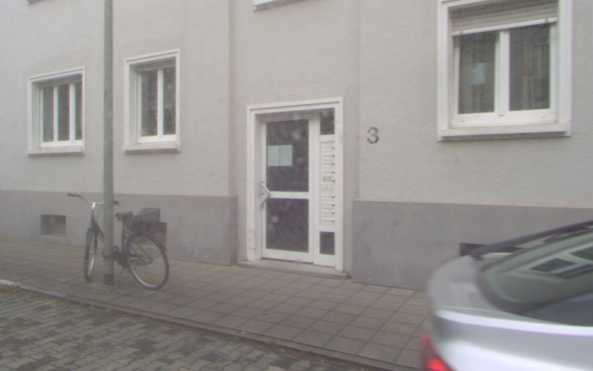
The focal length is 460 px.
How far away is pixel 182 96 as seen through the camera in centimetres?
735

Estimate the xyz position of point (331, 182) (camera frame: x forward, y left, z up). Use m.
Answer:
(6.54, -0.48, 0.04)

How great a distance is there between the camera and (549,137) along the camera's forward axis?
508 centimetres

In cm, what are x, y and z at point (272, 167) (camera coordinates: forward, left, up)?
(705, 38, 26)

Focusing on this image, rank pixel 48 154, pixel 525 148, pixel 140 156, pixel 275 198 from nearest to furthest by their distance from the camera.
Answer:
pixel 525 148
pixel 275 198
pixel 140 156
pixel 48 154

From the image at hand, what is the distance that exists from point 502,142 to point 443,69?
1039 mm

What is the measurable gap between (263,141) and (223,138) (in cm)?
62

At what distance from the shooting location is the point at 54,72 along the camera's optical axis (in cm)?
887

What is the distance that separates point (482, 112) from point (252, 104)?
3153 mm

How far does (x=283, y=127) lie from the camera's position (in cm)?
688

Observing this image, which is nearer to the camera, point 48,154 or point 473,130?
point 473,130

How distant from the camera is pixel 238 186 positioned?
23.2 ft

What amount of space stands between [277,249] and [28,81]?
658cm

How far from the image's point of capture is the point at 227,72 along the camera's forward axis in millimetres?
6940

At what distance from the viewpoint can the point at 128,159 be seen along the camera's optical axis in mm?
7990

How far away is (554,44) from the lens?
5200 mm

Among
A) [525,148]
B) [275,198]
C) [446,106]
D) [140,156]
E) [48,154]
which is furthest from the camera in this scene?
[48,154]

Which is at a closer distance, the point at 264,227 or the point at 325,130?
the point at 325,130

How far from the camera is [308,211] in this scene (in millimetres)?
6722

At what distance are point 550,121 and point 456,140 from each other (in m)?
0.96

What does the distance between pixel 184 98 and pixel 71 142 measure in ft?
10.7

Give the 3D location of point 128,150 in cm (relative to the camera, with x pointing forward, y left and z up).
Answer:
(783, 294, 59)

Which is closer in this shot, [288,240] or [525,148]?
[525,148]
